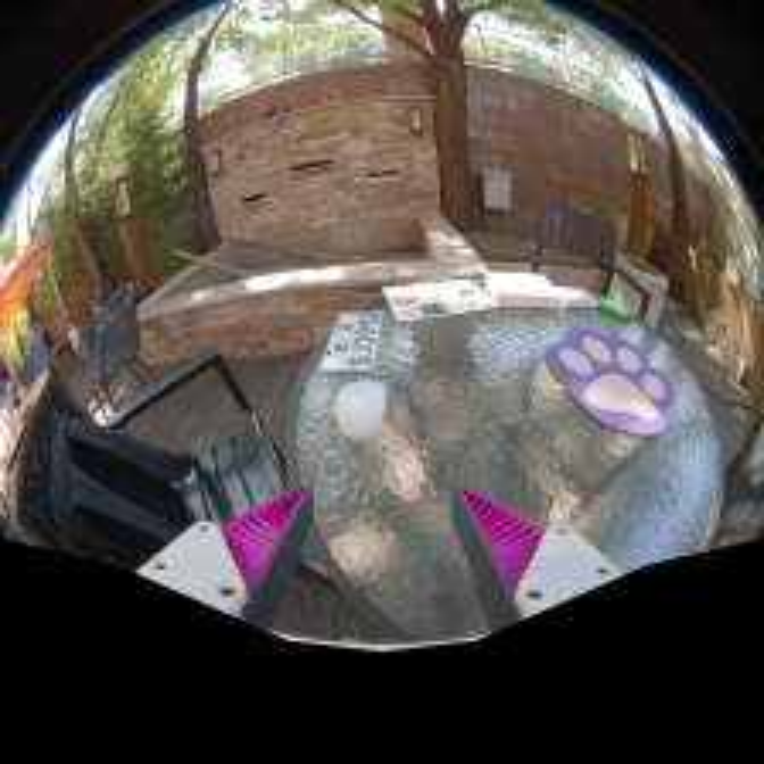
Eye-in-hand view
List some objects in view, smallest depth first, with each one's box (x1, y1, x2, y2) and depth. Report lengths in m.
1. white plastic cup: [334, 379, 385, 440], 0.343 m
2. purple paw print mat: [546, 327, 675, 437], 0.367 m
3. white sign: [321, 310, 382, 372], 0.488 m
4. green marker: [597, 297, 634, 321], 0.519 m
5. white box: [484, 273, 566, 310], 0.557 m
6. white sign: [382, 280, 495, 321], 0.592 m
7. black patio chair: [529, 201, 651, 321], 1.188 m
8. gray utility box: [481, 171, 512, 211], 2.518 m

